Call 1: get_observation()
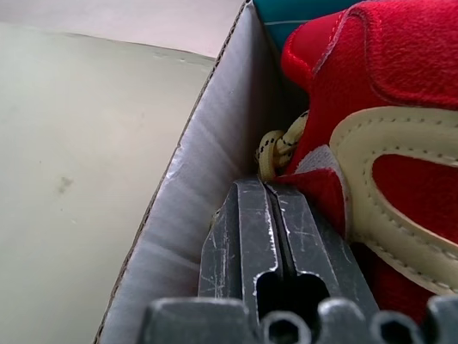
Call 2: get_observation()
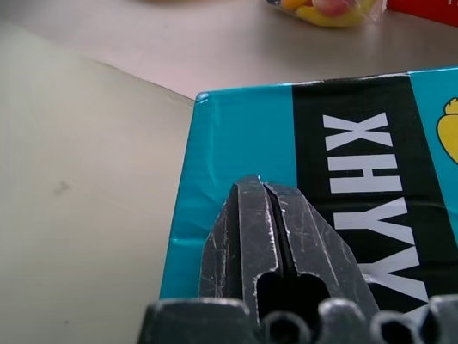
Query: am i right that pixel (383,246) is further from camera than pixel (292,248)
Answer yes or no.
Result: yes
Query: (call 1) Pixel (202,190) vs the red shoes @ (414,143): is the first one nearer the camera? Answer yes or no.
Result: no
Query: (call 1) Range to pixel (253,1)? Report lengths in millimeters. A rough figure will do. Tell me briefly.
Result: Its depth is about 122 millimeters.
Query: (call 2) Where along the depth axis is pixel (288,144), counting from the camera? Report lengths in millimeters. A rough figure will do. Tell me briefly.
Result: Looks like 122 millimeters.
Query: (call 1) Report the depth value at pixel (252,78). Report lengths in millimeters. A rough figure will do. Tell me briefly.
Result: Maybe 128 millimeters.
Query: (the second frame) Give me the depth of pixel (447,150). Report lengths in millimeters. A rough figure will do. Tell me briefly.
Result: It's 110 millimeters away.
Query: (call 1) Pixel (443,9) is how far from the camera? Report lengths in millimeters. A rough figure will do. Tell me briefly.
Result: I'd say 67 millimeters.
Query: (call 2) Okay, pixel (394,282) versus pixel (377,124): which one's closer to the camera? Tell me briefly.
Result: That's pixel (394,282).
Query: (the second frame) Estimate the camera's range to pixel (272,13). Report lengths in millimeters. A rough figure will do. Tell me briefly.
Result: Pixel (272,13) sits about 307 millimeters away.
